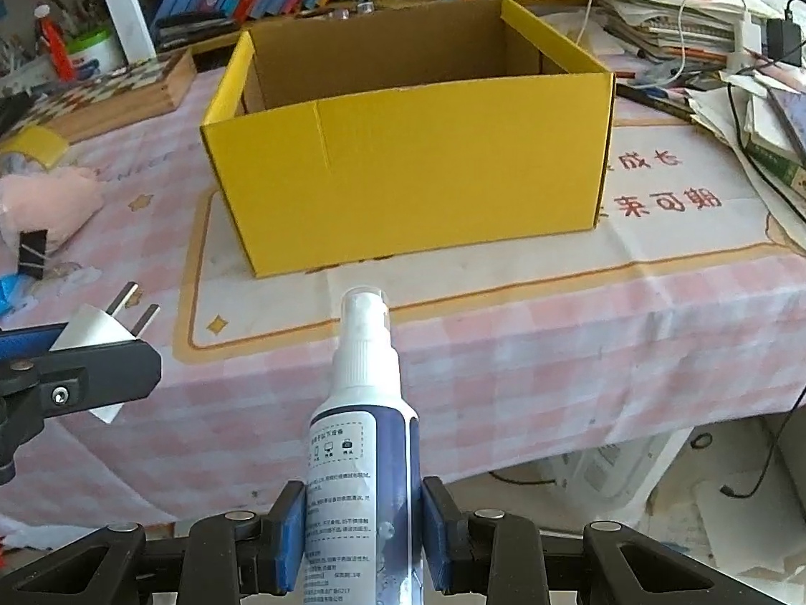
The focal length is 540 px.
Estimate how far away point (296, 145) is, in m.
0.28
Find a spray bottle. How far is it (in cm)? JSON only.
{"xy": [364, 545], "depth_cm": 11.7}
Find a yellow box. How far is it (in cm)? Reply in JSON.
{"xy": [440, 124], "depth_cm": 27.7}
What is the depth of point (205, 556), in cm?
7.7
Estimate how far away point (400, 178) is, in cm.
30.5
